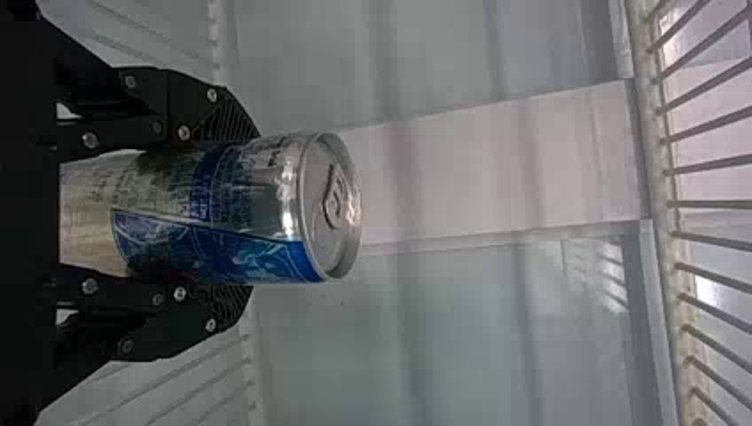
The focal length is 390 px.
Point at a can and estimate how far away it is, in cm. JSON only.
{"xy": [238, 213], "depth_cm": 12.1}
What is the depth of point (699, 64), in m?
0.180
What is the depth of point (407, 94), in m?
0.280
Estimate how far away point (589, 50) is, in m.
0.243
